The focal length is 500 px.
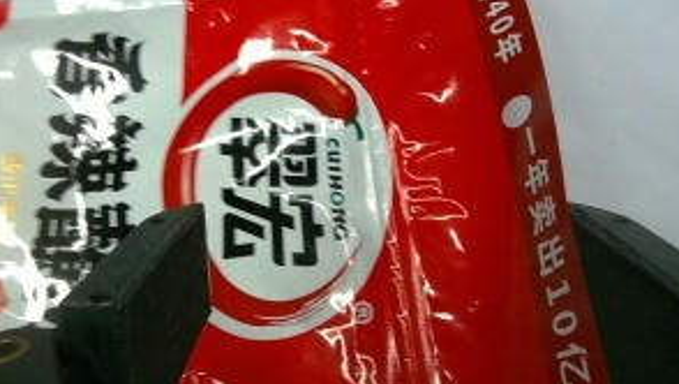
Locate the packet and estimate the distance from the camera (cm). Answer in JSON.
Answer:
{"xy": [336, 156], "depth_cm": 13.6}

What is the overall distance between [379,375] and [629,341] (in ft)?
0.173

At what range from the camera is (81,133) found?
144 mm

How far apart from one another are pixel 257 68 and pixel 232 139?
0.025 metres

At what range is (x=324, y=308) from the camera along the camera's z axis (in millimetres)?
120

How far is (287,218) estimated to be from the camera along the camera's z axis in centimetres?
13.0

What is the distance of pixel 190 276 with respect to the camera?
9.0cm

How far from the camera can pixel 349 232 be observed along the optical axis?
12.6 centimetres

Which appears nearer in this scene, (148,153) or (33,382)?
(33,382)

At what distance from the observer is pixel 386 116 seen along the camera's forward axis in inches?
5.43

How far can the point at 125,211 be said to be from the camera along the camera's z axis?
13.6cm

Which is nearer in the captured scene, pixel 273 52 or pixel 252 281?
pixel 252 281

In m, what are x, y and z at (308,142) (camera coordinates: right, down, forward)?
(-0.009, -0.014, 0.139)

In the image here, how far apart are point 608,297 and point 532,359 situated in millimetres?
28

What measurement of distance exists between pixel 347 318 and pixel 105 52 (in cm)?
11.0

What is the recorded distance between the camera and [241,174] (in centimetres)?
13.7

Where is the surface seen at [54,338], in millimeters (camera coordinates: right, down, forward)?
(-37, 19, 64)

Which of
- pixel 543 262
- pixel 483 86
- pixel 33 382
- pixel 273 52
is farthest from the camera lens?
pixel 273 52
